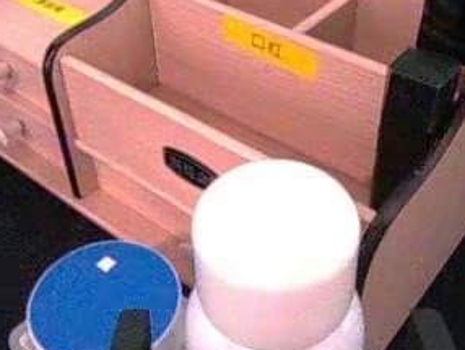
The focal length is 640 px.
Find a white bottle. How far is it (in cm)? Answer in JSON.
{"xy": [273, 321], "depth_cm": 12.8}
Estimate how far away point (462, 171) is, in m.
0.252
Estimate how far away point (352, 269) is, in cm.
13.0
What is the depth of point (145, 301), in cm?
22.2
